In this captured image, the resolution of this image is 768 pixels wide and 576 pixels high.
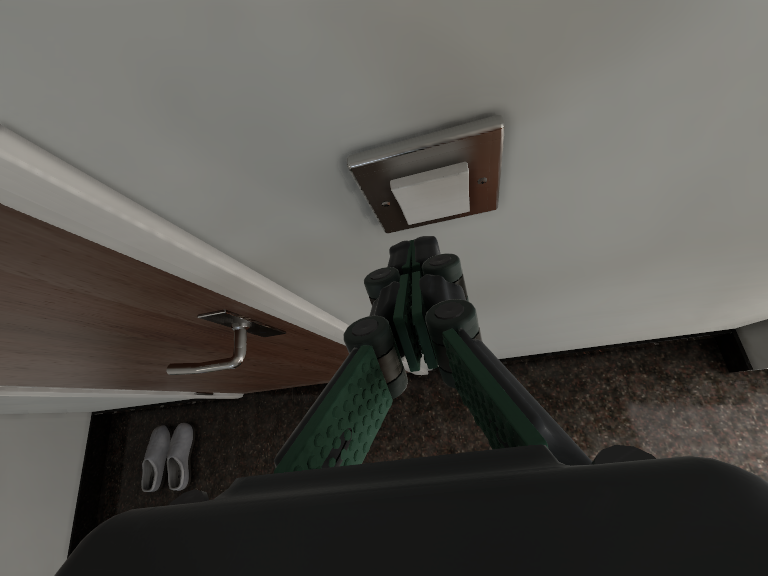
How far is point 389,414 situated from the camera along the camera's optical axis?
1395 mm

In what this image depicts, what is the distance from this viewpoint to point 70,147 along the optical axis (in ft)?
0.570

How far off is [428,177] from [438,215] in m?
0.051

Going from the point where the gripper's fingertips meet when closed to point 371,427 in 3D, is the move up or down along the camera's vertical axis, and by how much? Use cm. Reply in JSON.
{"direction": "down", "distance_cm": 4.7}

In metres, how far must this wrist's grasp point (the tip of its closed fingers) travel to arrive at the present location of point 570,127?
0.124

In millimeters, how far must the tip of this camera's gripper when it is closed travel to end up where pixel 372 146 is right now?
79

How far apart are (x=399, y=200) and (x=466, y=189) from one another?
0.041 meters

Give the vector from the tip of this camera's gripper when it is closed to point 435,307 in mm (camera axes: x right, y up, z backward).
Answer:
(0, -13, 57)

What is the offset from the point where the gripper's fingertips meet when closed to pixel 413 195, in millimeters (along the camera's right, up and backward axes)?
(1, 49, -41)

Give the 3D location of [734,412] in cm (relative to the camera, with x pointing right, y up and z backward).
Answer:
(112.3, -39.9, -112.1)

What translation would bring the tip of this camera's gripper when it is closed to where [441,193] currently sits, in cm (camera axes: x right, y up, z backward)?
(1.9, 5.1, -4.4)

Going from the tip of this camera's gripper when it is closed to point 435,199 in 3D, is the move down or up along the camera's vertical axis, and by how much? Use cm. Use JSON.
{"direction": "up", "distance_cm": 5.0}

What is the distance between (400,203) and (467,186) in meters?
0.042

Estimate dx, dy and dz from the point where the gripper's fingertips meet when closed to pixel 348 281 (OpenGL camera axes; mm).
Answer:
(-55, 1, -215)

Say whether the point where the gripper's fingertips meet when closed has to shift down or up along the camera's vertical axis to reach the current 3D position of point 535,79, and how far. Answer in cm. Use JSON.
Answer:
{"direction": "up", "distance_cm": 9.1}

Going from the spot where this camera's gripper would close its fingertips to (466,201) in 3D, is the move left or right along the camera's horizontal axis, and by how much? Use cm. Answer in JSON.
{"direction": "right", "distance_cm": 3.8}

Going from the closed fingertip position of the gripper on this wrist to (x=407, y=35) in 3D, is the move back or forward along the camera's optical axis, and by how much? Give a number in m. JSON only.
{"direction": "back", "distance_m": 0.031}

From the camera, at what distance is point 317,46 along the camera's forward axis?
5.47 inches

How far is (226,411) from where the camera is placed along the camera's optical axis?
1582mm

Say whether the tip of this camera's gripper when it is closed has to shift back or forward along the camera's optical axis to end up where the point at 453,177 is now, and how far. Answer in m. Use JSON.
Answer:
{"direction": "forward", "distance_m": 0.025}
